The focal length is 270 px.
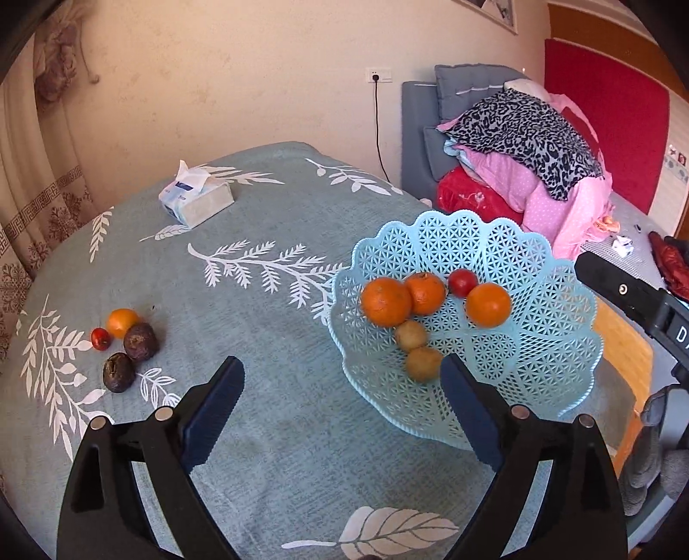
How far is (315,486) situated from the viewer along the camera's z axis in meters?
0.13

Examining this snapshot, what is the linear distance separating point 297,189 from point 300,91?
39.53 inches

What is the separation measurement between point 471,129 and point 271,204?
1.40 m

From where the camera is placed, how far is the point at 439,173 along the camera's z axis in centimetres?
145.2

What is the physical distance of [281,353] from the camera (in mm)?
212

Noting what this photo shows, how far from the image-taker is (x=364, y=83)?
1.15 metres

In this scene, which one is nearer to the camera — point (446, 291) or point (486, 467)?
point (486, 467)

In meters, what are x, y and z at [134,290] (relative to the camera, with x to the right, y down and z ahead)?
(-0.273, 0.008, 0.272)

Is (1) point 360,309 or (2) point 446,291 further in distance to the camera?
(2) point 446,291

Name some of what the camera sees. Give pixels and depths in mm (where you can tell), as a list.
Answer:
- orange (489, 304): 180 mm
- red tomato (462, 282): 221 mm
- tissue pack (196, 200): 345 mm
- teal leaf-print cloth (259, 310): 246 mm
- light blue lattice basket (538, 371): 157 mm
- small tomato (100, 338)

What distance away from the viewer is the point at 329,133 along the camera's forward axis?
4.140ft

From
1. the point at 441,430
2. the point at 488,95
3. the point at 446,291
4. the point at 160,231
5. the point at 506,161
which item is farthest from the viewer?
the point at 488,95

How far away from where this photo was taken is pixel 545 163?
82.9 centimetres

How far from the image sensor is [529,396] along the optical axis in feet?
0.47

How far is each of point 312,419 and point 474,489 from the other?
12.5cm

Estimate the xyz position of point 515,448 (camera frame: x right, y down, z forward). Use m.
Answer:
(0.047, 0.044, 0.050)

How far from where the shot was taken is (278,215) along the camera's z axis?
364mm

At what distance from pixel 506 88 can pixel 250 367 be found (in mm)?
2223
